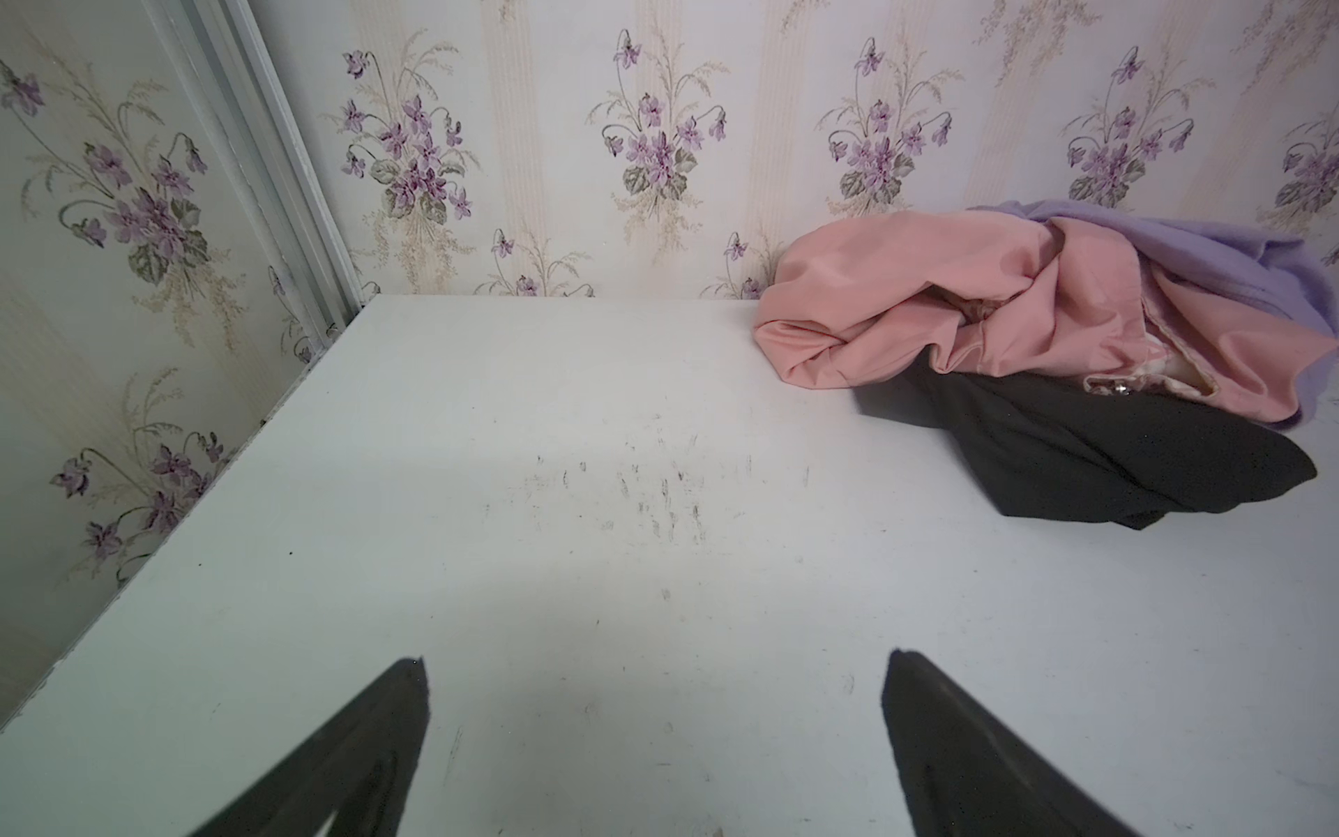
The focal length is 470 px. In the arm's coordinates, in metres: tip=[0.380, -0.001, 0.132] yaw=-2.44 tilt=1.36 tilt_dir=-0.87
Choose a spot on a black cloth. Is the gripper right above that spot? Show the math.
Black cloth: at (1086, 457)
Where the gripper would land: below the image
Error right in the image ≈ 0.256 m
Error up in the image ≈ 0.157 m
Image right, in the arm's axes = (cos(yaw), sin(yaw)) = (cos(-2.44), sin(-2.44)) = (-0.764, -0.645)
Image up, in the arm's axes = (-sin(yaw), cos(yaw)) = (0.645, -0.764)
Move = error right * image right + error up * image up = 0.256 * (-0.764, -0.645) + 0.157 * (0.645, -0.764) = (-0.094, -0.285) m
Target = tip + move = (0.380, -0.001) + (-0.094, -0.285) = (0.286, -0.286) m
Length of the move = sqrt((-0.094)^2 + (-0.285)^2) = 0.300 m
Lined up (within 0.02 m)? 0.300 >= 0.02, so no
